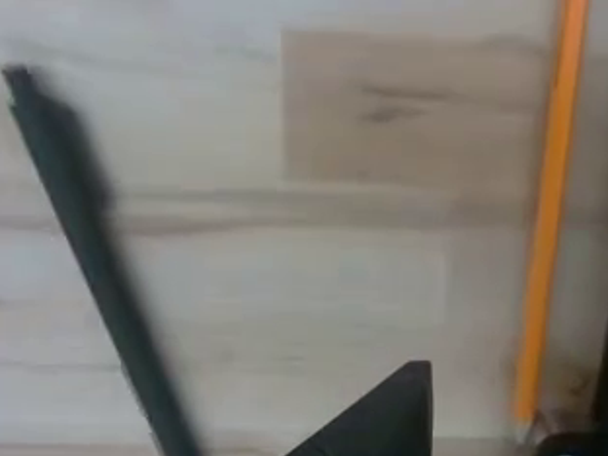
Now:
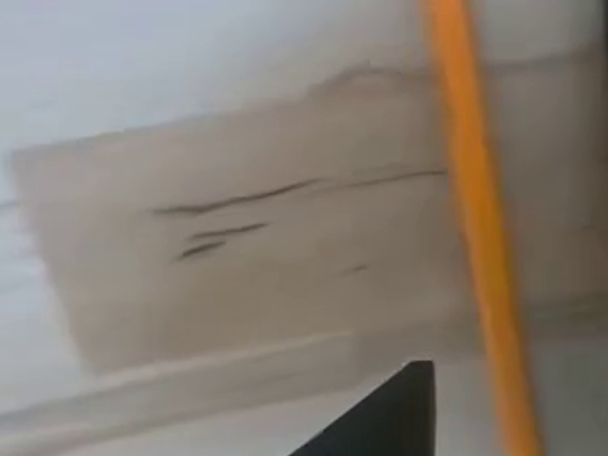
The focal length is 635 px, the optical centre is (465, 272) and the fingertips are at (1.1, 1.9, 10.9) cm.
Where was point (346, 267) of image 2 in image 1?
[463, 153]
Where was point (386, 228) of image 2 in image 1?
[493, 137]
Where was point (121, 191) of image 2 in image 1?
[346, 69]
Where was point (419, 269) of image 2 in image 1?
[505, 167]
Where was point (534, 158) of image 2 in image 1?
[593, 119]
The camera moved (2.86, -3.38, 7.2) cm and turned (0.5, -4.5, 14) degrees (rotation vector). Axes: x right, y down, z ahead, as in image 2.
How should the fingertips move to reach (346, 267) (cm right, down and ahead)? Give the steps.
Same point in image 1: (463, 153)
Lens distortion: small
With the camera's turn undone = (463, 153) rotated by (-0.5, 4.5, -14) degrees = (484, 157)
Shift in x = 484 - 346 = 138 px
Pixels from centre = 484 - 465 = 19 px
Depth = (focal length * move right - pixels from centre * move ahead) / shift = (635 * 2.86 - 19 * 7.2) / 138 = (1816.1 - 136.8) / 138 = 1679.3 / 138 = 12.2 cm
Right of the camera = (x - centre x) * depth / focal length = (346 - 465) * 12.2 / 635 = -2.3 cm
Down from the camera = (y - centre y) * depth / focal length = (267 - 272) * 12.2 / 635 = -0.1 cm
From the fingertips = (right, down, depth) - fingertips = (-2.3, -0.1, 12.2) - (1.1, 1.9, 10.9) = (-3.4, -2.0, 1.3) cm
Would the fingertips close on that exact spot? no
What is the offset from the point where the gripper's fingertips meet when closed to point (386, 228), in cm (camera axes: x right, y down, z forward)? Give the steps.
Same point in image 1: (493, 137)
Lens distortion: small
With the camera's turn undone = (493, 137) rotated by (-0.5, 4.5, -14) degrees = (510, 133)
Shift in x = 510 - 386 = 124 px
Pixels from centre = 510 - 465 = 45 px
Depth = (focal length * move right - pixels from centre * move ahead) / shift = (635 * 2.86 - 45 * 7.2) / 124 = (1816.1 - 324) / 124 = 1492.1 / 124 = 12.0 cm
Right of the camera = (x - centre x) * depth / focal length = (386 - 465) * 12.0 / 635 = -1.5 cm
Down from the camera = (y - centre y) * depth / focal length = (228 - 272) * 12.0 / 635 = -0.8 cm
From the fingertips = (right, down, depth) - fingertips = (-1.5, -0.8, 12.0) - (1.1, 1.9, 10.9) = (-2.6, -2.7, 1.1) cm
Would the fingertips close on that exact spot? no
